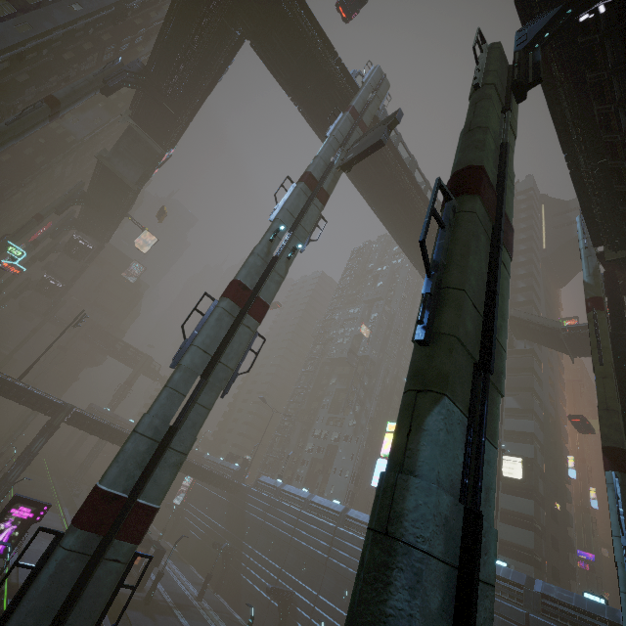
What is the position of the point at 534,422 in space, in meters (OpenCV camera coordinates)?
(27.25, 13.41, 38.50)

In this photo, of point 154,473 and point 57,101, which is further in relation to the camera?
point 57,101

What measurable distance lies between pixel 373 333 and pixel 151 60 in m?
55.5

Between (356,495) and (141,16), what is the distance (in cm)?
7696

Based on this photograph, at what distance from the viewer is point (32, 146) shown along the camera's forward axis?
45.7 metres

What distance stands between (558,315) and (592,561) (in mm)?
42767

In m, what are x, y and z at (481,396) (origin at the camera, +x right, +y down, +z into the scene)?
(2.55, 1.26, 4.73)

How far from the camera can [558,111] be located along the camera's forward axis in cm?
1398

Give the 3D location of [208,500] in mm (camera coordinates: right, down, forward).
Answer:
(-17379, 31250, 52219)

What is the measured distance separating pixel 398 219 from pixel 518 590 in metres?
33.3

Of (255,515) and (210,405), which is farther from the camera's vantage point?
(255,515)

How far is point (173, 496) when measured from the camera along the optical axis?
5966 cm

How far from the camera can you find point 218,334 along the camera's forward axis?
43.6ft

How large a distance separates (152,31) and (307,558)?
6979 centimetres

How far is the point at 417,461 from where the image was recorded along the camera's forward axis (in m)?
3.75

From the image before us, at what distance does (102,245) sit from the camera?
61.0 m

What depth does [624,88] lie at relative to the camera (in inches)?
444

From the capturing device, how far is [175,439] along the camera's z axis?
11.5 meters

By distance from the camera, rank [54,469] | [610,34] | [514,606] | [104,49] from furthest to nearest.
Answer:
[54,469]
[104,49]
[514,606]
[610,34]

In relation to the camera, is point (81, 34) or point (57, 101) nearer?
point (57, 101)

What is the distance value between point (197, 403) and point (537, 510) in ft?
132

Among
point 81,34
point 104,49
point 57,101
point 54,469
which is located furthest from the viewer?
point 54,469

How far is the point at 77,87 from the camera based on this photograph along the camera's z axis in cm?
2673
